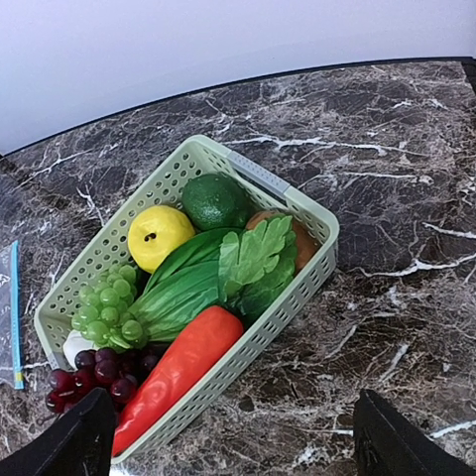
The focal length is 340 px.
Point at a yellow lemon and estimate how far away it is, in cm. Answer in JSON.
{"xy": [161, 227], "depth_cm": 34.4}
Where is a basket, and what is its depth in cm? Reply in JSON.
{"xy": [198, 156], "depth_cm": 38.8}
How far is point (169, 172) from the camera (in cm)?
37.5
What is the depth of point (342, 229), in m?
0.349
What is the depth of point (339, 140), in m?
0.399
